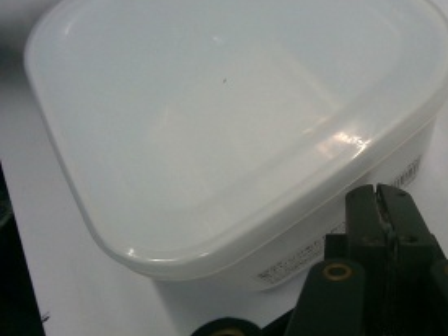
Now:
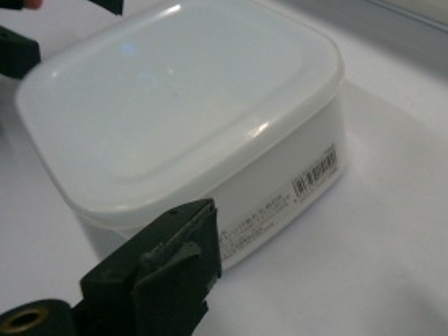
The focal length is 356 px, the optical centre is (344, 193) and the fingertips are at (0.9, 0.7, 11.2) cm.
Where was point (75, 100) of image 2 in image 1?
[97, 73]
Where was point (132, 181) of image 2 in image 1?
[178, 220]
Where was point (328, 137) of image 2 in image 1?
[417, 151]
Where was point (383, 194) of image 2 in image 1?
out of view
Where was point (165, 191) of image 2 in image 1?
[223, 239]
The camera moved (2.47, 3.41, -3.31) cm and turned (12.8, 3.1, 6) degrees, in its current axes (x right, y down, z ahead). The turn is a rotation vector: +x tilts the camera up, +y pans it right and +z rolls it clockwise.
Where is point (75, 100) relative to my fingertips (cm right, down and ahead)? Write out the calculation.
Same point in image 1: (97, 73)
Lens distortion: small
With the camera's turn undone = (97, 73) rotated by (-12.8, -3.1, -6) degrees = (71, 180)
Disparity in y = 180 - 100 = 80 px
Pixels from centre = 180 - 193 = -13 px
Depth = (focal length * move down - pixels from centre * move ahead) / disparity = (356 * 3.41 - (-13) * (-3.31)) / 80 = (1213.96 - 43.03) / 80 = 1170.93 / 80 = 14.6 cm
Right of the camera ~ -11.2 cm
Down from the camera ~ -3.9 cm
Offset = (right, down, depth) - fingertips = (-11.2, -3.9, 14.6) - (0.9, 0.7, 11.2) = (-12.1, -4.6, 3.4) cm
If I closed now, would that point be between the fingertips? no
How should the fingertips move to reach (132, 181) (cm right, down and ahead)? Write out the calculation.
Same point in image 1: (178, 220)
Lens distortion: small
With the camera's turn undone = (178, 220) rotated by (-12.8, -3.1, -6) degrees = (153, 325)
Disparity in y = 325 - 181 = 144 px
Pixels from centre = 325 - 193 = 132 px
Depth = (focal length * move down - pixels from centre * move ahead) / disparity = (356 * 3.41 - 132 * (-3.31)) / 144 = (1213.96 - (-436.92)) / 144 = 1650.88 / 144 = 11.5 cm
Right of the camera = (x - centre x) * depth / focal length = (132 - 344) * 11.5 / 356 = -6.8 cm
Down from the camera = (y - centre y) * depth / focal length = (181 - 193) * 11.5 / 356 = -0.4 cm
Offset = (right, down, depth) - fingertips = (-6.8, -0.4, 11.5) - (0.9, 0.7, 11.2) = (-7.7, -1.1, 0.3) cm
If I closed now, would that point be between the fingertips? no
